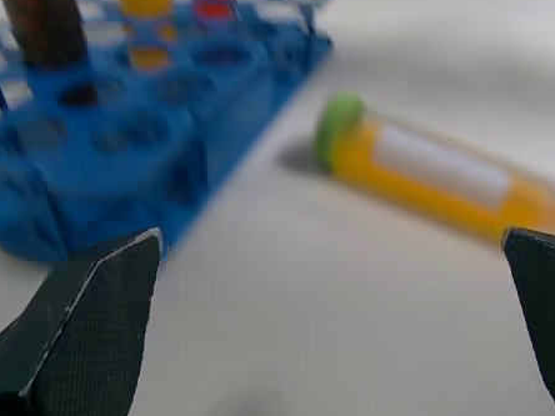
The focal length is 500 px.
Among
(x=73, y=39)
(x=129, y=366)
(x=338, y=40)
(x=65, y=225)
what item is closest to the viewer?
(x=129, y=366)

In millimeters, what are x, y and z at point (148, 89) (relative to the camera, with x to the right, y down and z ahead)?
(-54, -50, 209)

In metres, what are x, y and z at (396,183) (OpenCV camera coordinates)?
(0.053, -0.011, 0.218)

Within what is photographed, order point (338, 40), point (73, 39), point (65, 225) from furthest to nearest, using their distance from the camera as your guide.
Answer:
point (338, 40) → point (73, 39) → point (65, 225)

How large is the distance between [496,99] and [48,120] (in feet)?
0.807

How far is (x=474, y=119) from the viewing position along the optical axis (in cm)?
27.8

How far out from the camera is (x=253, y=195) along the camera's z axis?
22.6 centimetres

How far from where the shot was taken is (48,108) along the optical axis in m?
0.197

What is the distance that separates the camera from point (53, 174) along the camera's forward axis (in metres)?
0.164

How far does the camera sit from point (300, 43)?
303mm

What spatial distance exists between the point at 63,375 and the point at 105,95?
179 millimetres

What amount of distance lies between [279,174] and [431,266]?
0.084 m

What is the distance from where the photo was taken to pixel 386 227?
212 mm

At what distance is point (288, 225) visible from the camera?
211 mm

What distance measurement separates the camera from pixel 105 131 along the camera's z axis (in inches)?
7.44

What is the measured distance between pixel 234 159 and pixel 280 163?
0.077ft

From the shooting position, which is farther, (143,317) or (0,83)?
(0,83)

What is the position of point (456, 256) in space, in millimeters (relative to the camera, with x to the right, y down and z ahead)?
(73, 20, 201)

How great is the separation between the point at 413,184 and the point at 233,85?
89 mm

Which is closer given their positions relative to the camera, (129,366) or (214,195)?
(129,366)

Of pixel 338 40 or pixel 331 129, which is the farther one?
pixel 338 40

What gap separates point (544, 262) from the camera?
0.281ft

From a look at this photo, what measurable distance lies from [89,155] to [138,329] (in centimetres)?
10.3
